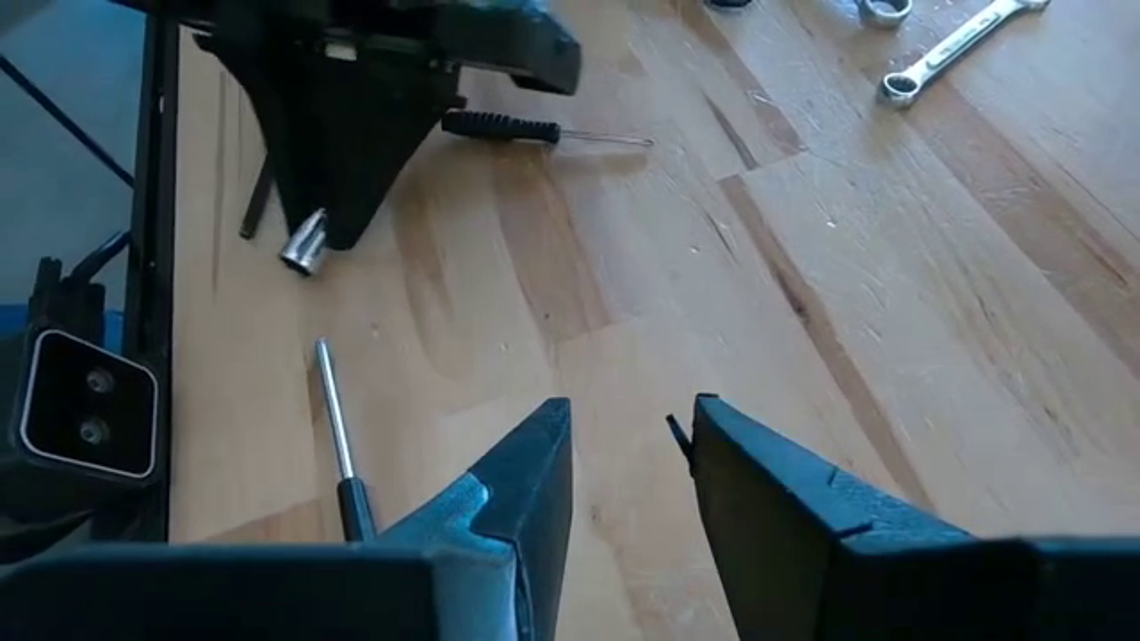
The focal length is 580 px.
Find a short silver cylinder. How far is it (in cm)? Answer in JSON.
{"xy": [305, 241], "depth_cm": 23.7}
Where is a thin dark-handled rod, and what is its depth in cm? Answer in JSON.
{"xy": [355, 506], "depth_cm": 18.5}
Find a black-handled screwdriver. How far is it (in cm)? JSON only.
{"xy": [533, 130], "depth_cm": 25.6}
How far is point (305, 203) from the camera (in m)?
0.243
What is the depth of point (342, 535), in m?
0.188
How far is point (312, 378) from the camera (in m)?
0.217
